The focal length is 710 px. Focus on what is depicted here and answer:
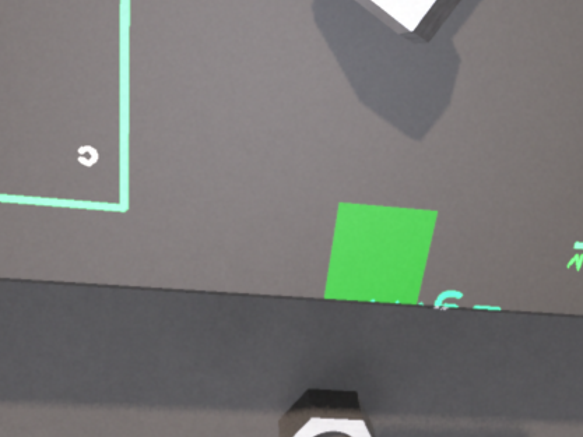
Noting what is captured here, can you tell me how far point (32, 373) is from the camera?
0.15 m

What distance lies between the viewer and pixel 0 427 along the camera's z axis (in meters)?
0.16

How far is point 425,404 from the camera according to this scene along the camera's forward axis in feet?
0.53

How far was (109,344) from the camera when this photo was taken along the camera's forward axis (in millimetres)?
149

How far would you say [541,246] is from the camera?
0.06m

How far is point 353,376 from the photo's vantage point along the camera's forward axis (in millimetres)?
156

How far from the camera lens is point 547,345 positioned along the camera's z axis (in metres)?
0.16

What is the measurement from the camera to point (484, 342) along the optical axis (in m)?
0.15

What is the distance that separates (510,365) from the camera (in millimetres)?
158

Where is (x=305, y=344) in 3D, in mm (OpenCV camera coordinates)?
(3, 27, 152)
